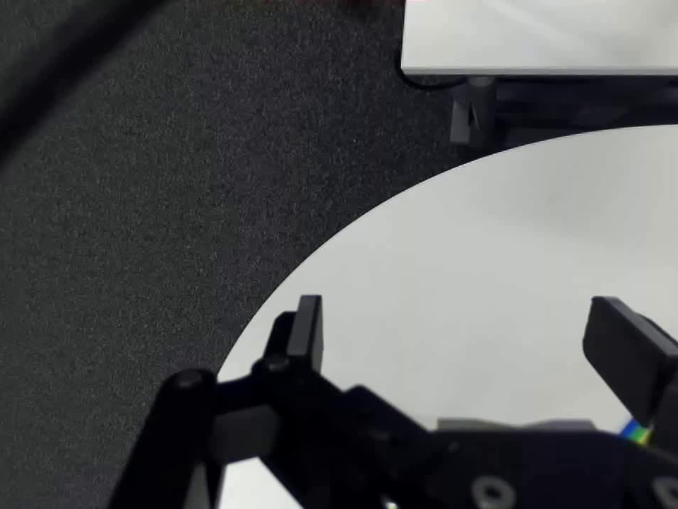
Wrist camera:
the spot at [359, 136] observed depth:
135.0cm
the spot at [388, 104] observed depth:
131.7cm
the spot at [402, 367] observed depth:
58.9cm
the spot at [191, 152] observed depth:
151.4cm
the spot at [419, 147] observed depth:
130.4cm
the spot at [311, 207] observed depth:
141.1cm
